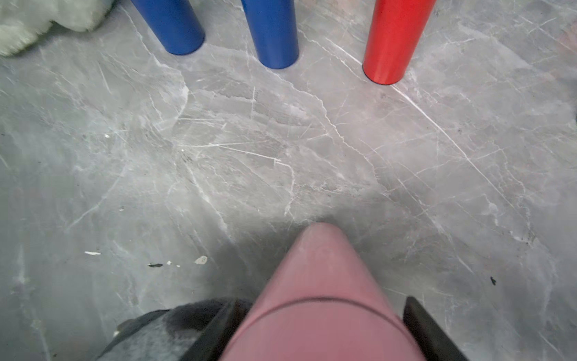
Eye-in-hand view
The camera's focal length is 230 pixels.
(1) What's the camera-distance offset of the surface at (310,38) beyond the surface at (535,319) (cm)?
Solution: 14.9
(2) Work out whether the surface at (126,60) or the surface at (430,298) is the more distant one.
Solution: surface at (126,60)
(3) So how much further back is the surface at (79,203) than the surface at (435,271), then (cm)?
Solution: 7.4
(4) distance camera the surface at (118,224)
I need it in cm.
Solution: 29.9
